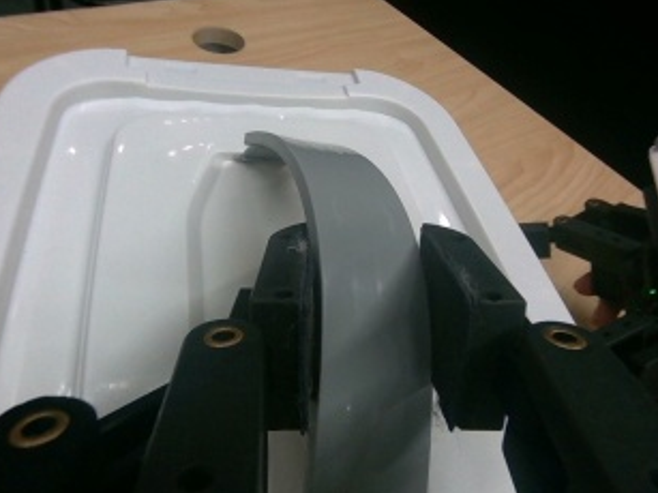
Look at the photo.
I'd like the distance from the camera to the white lid near <84, 206>. Report lengths in cm.
12.5 centimetres
Please estimate how far the white lid near <84, 206> lies from the grey handle near <356, 249>. Report lengths in cm.
8.3 centimetres
Which is closer to where the photo was taken from, the grey handle near <356, 249> or pixel <37, 191>?
The grey handle near <356, 249>
What's the additional depth of pixel <234, 41> compared with pixel <106, 202> (cm)?
33.3 centimetres
Compare the depth of pixel <389, 476> and pixel <281, 26>; which is closer to the camera?
Pixel <389, 476>
Estimate how far from the lens pixel <206, 78> is. Report lengths in cm.
17.9 centimetres
Depth to pixel <620, 256>, please. Report lengths in cm.
23.9 centimetres
